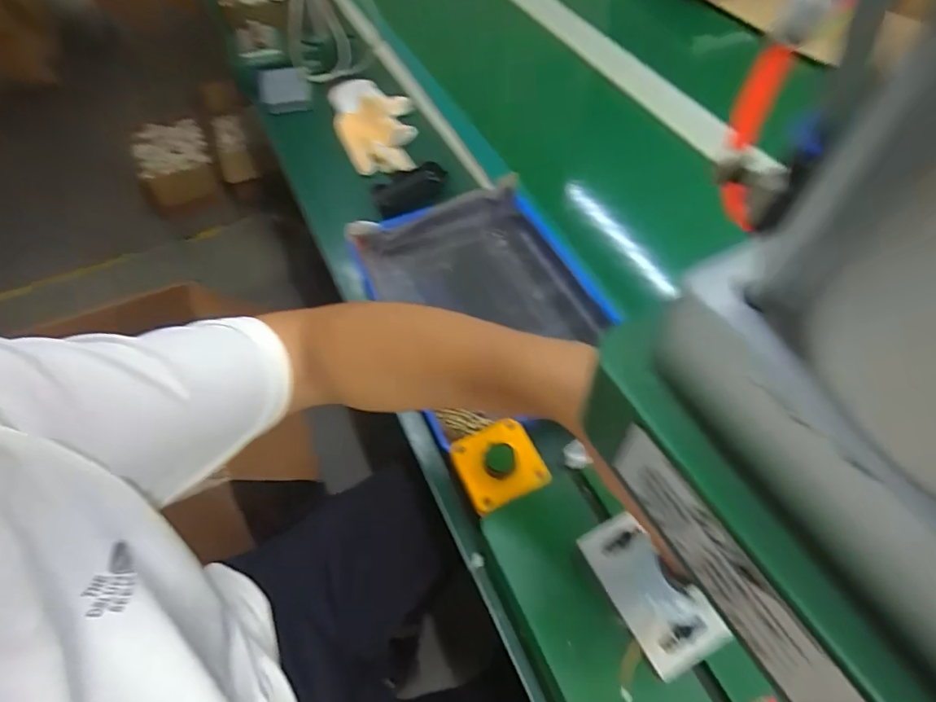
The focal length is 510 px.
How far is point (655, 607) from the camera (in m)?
0.35
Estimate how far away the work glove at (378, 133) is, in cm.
79.1
